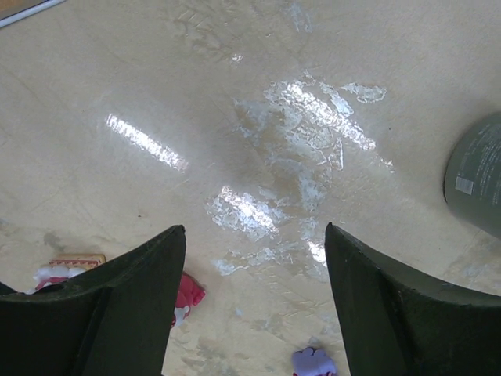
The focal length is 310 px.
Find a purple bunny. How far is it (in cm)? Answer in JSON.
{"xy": [310, 362], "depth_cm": 27.4}
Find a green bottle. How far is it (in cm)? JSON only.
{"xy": [472, 184], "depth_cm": 20.6}
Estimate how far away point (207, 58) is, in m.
0.24
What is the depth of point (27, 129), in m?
0.26
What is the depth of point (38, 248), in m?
0.29
